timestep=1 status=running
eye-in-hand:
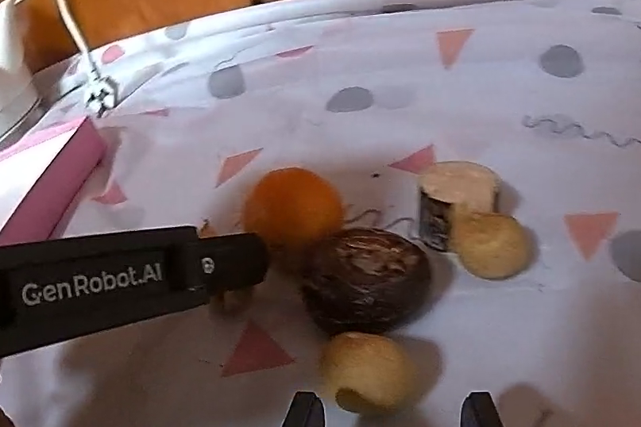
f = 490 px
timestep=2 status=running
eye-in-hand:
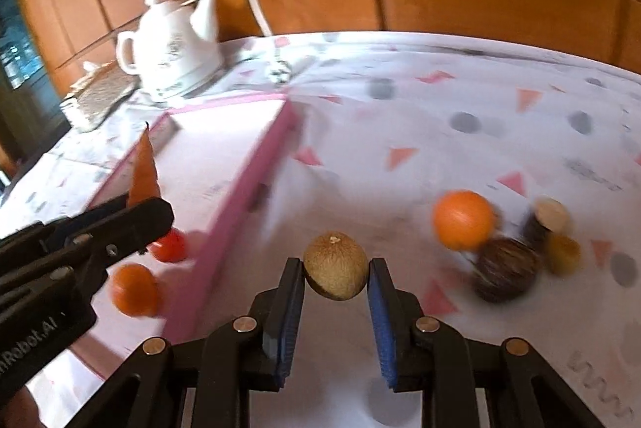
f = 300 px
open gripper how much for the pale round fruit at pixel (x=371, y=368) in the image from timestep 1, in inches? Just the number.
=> 1.1
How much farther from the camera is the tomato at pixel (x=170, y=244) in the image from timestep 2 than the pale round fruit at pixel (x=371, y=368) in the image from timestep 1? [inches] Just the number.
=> 2.4
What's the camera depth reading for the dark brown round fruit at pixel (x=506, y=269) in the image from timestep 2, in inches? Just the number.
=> 5.9
